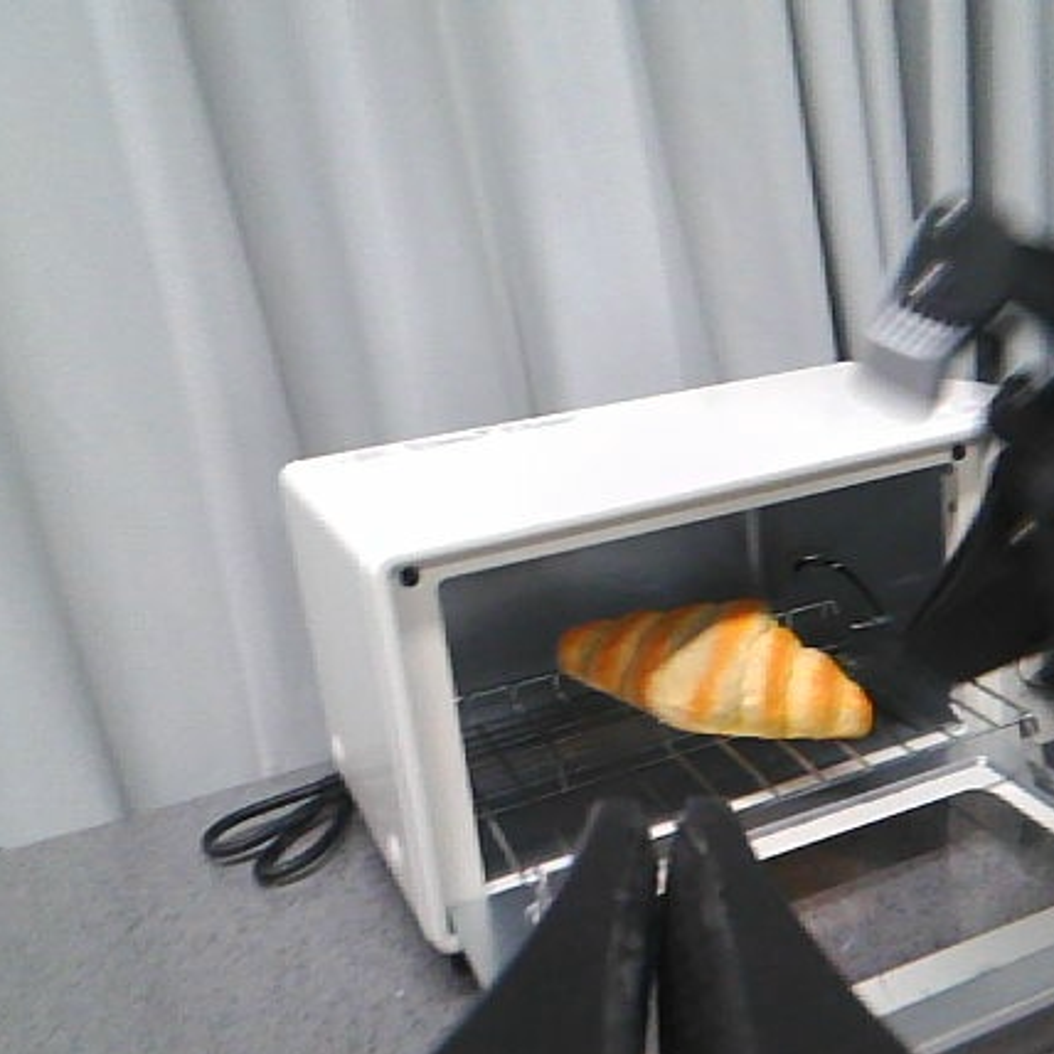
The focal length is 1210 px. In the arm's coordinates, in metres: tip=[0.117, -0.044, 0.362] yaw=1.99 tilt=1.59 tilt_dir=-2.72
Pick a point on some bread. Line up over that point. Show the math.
Bread: at (712, 666)
Going straight down, the gripper lands: below the picture
Error right in the picture ≈ 0.015 m
Error up in the picture ≈ 0.394 m
Picture right, in the arm's axes = (cos(yaw), sin(yaw)) = (cos(1.99), sin(1.99)) = (-0.407, 0.913)
Picture up, in the arm's axes = (-sin(yaw), cos(yaw)) = (-0.913, -0.407)
Move = error right * picture right + error up * picture up = 0.015 * (-0.407, 0.913) + 0.394 * (-0.913, -0.407) = (-0.366, -0.147) m
New position = tip + move = (0.117, -0.044) + (-0.366, -0.147) = (-0.249, -0.191) m
Distance to move = sqrt((-0.366)^2 + (-0.147)^2) = 0.394 m
Lined up before moving (within 0.02 m)? 0.394 >= 0.02, so no
